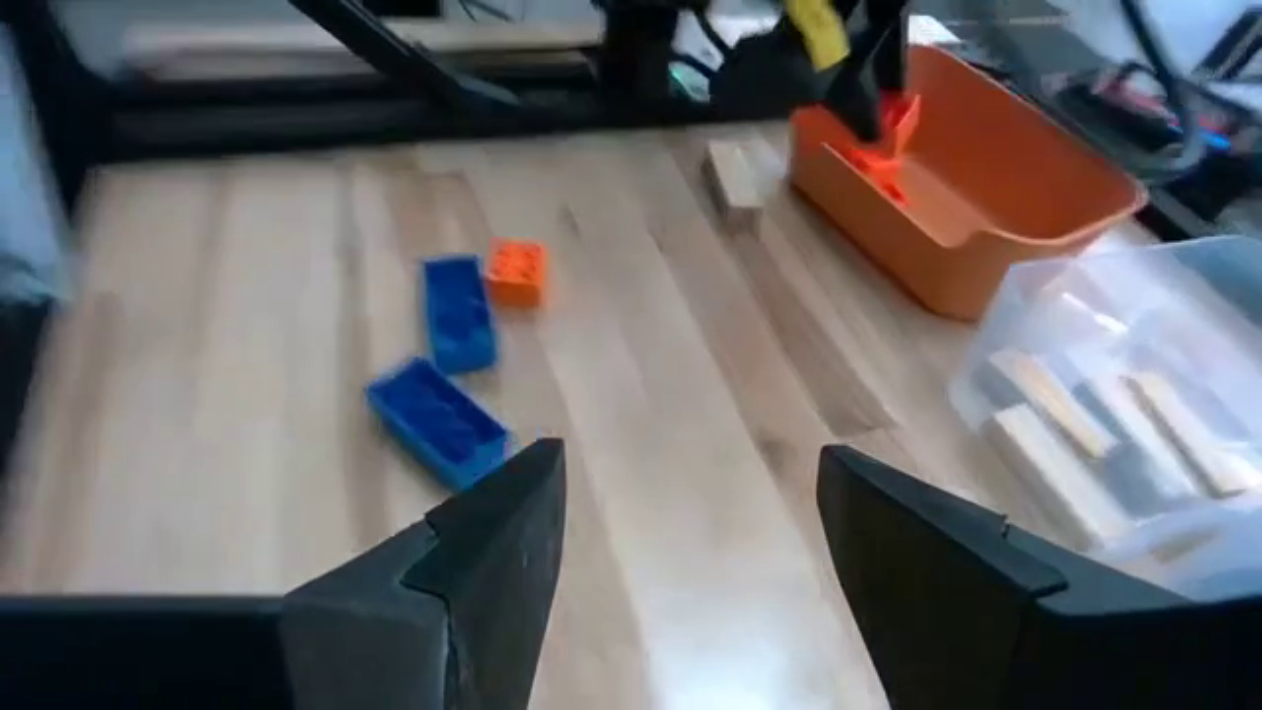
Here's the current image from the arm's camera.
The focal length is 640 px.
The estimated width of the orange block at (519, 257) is 31 mm.
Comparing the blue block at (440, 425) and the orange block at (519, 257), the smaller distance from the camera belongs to the blue block.
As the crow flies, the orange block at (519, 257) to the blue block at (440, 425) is 118 mm.
